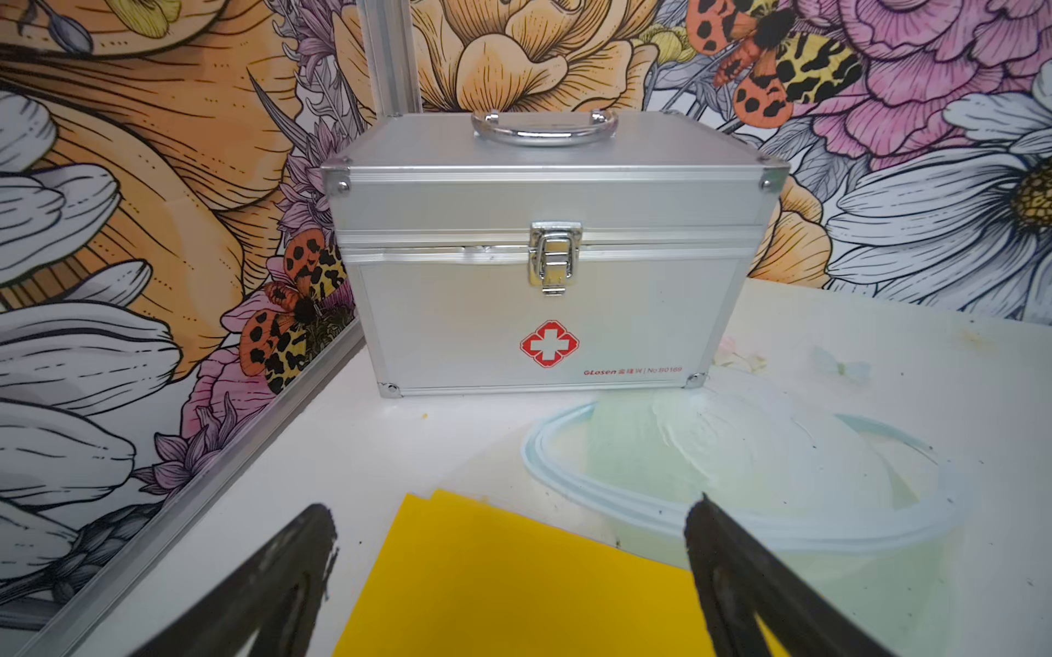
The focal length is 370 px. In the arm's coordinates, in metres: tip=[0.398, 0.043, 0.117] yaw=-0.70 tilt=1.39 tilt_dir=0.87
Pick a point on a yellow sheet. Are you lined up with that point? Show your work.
Yellow sheet: at (484, 582)
Spot straight below the gripper: (515, 656)
Gap right in the picture ≈ -0.016 m
Gap up in the picture ≈ 0.026 m
Picture right, in the arm's axes = (cos(yaw), sin(yaw)) = (cos(-0.70), sin(-0.70)) = (0.765, -0.644)
Picture up, in the arm's axes = (-sin(yaw), cos(yaw)) = (0.644, 0.765)
Move = gap right × picture right + gap up × picture up = -0.016 × (0.765, -0.644) + 0.026 × (0.644, 0.765) = (0.005, 0.030) m
Target = tip + move = (0.398, 0.043) + (0.005, 0.030) = (0.403, 0.073) m
Distance to move = √(0.005² + 0.030²) = 0.030 m
Lined up (within 0.02 m)? 0.030 ≥ 0.02, so no
